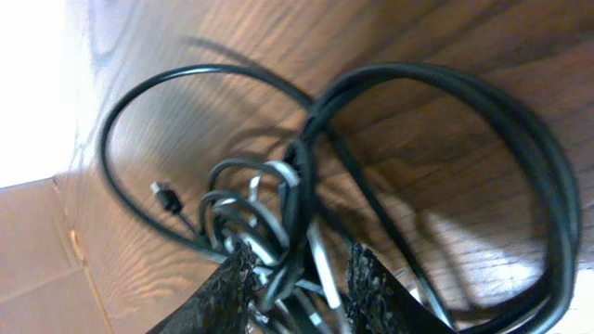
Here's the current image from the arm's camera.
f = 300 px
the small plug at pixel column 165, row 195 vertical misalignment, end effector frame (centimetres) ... down: 3
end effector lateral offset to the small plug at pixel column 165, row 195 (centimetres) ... left: 9
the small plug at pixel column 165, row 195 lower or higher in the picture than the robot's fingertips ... higher
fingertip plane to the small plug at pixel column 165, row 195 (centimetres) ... 11
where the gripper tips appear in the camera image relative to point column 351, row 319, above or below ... above
